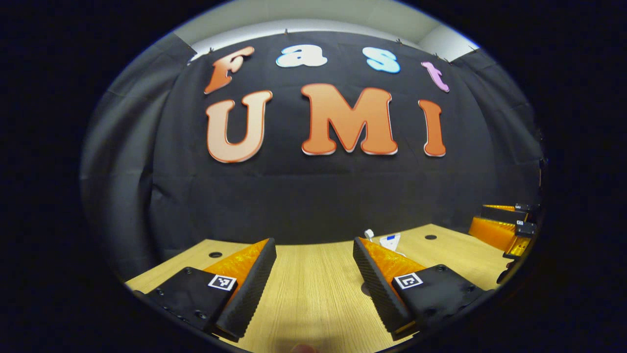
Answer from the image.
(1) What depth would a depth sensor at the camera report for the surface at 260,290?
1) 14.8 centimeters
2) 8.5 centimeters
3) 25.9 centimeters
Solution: 2
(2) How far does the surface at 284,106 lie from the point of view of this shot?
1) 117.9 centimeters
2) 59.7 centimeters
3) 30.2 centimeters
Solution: 2
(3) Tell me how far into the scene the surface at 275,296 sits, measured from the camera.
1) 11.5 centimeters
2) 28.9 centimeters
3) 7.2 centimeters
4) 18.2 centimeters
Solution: 2
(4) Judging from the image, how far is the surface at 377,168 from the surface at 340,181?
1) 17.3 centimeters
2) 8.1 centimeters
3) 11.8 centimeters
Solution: 1
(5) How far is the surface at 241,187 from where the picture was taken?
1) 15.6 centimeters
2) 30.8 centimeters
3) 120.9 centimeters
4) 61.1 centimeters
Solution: 4
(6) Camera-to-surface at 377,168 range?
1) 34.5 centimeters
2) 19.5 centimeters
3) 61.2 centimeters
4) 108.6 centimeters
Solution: 3
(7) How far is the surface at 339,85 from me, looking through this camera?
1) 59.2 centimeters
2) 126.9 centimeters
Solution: 1
